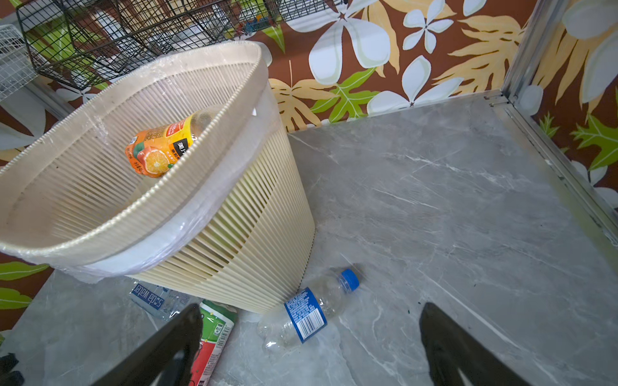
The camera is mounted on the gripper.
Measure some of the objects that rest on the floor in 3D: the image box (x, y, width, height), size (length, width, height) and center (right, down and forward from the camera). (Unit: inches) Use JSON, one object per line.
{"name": "clear plastic bottle", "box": [257, 269, 102, 87], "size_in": [5.9, 2.0, 2.6], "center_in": [0.4, 6.3, 12.5]}

